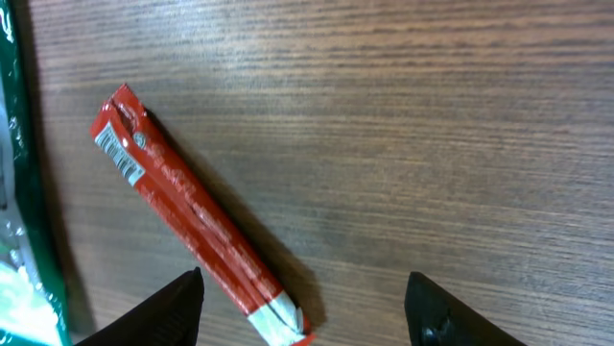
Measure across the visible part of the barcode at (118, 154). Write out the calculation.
True size ≈ 3.0 cm
Endpoints: (101, 131), (137, 180)
Size in pixels = √((137 - 101)² + (180 - 131)²) = 61 px
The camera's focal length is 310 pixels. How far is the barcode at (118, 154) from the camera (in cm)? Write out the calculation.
Depth = focal length × true size / size in pixels = 310 × 3.0 / 61 = 15.2 cm
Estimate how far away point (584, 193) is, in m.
0.105
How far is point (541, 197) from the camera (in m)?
0.109
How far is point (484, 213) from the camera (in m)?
0.116
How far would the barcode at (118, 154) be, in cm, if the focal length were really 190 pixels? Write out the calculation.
Depth = focal length × true size / size in pixels = 190 × 3.0 / 61 = 9.3 cm
